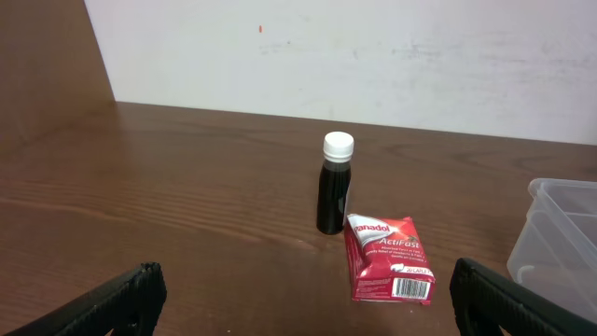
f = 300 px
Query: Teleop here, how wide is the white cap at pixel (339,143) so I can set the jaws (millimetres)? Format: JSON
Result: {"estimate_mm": 28}
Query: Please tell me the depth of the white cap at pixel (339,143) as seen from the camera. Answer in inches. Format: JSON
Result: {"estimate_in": 11.7}
